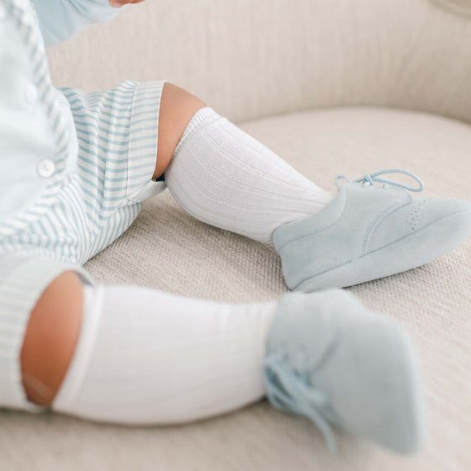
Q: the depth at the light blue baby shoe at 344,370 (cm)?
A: around 45.2 centimetres
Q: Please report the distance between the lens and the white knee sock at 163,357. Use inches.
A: around 18.5 inches
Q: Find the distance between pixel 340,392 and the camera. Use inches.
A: around 17.8 inches
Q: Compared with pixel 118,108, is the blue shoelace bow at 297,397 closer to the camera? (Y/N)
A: Y
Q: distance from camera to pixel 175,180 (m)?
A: around 0.658 metres
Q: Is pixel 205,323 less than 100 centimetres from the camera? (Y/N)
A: Y
